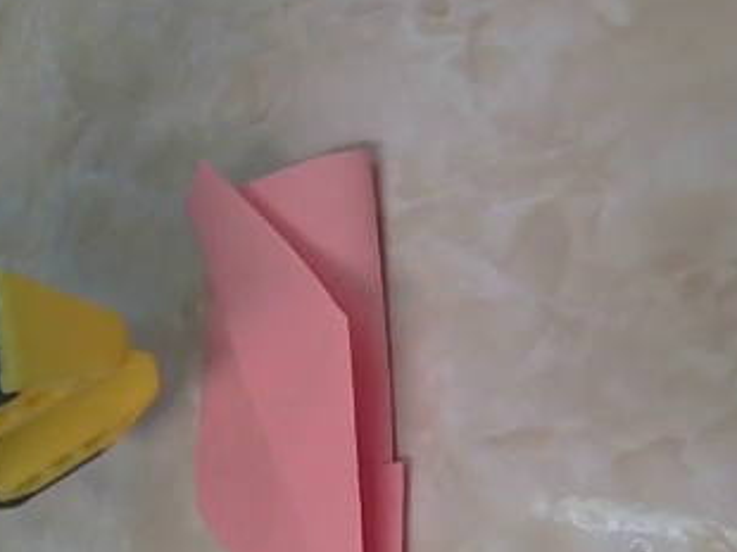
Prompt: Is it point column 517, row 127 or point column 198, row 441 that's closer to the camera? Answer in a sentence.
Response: It looks like point column 517, row 127 is nearer.

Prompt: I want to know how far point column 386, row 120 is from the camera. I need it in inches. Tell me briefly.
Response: About 12.1 inches.

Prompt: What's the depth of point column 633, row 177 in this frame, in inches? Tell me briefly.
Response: About 9.3 inches from the camera.

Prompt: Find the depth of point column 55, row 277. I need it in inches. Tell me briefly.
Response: Roughly 17.2 inches.

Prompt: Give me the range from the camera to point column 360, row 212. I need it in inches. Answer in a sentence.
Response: I'd say 11.9 inches.

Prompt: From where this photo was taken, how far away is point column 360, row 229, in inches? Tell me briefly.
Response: Close to 11.9 inches.

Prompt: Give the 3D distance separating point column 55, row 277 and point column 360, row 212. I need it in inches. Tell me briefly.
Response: Straight line: 7.5 inches.

